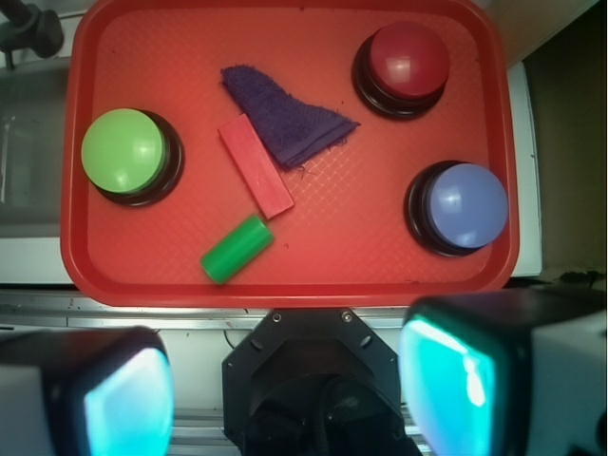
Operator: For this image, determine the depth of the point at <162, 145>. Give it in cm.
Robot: 24.8 cm.
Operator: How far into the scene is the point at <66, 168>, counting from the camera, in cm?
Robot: 26.1 cm.
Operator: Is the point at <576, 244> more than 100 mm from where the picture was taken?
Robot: Yes.
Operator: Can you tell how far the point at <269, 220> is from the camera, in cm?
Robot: 27.9 cm.
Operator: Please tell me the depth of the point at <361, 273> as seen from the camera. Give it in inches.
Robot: 11.0 in.
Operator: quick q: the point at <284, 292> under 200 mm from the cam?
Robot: No.
